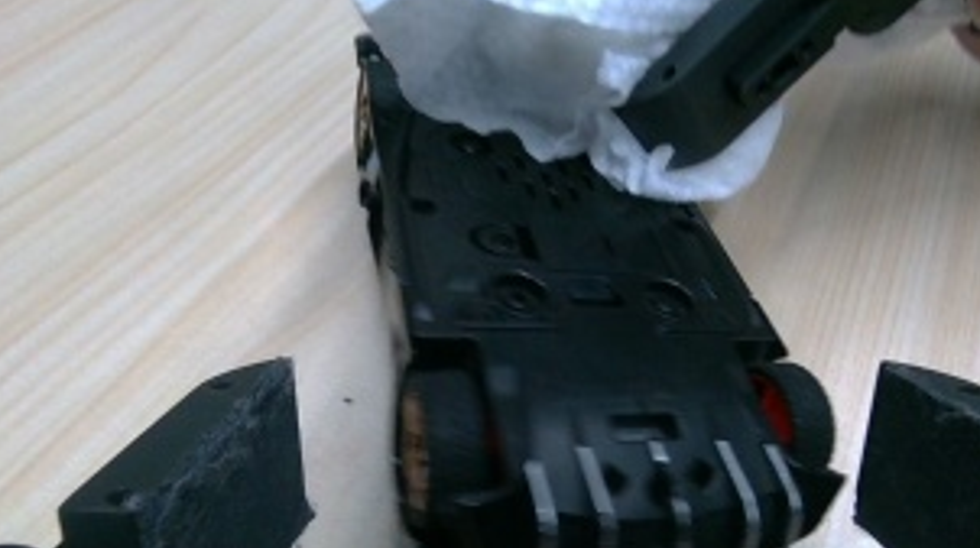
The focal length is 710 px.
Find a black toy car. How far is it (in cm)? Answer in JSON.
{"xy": [618, 436], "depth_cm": 8.4}
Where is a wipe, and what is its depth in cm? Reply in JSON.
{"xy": [520, 43], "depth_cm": 13.0}
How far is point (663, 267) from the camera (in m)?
0.118
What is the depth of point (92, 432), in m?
0.143
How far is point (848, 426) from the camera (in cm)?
14.8
